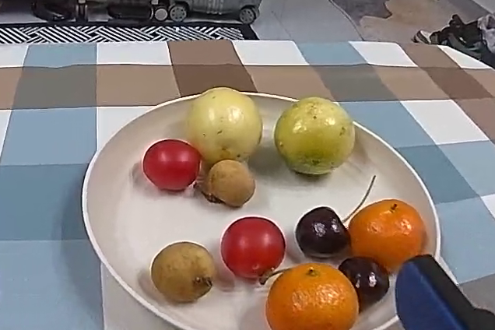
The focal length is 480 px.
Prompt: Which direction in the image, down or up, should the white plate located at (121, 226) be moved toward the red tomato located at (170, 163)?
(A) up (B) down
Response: A

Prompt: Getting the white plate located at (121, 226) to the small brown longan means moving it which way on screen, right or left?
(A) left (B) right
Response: B

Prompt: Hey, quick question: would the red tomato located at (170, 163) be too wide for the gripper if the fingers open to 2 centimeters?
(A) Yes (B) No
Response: A

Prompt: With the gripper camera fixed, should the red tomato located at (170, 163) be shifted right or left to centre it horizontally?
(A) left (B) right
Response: B

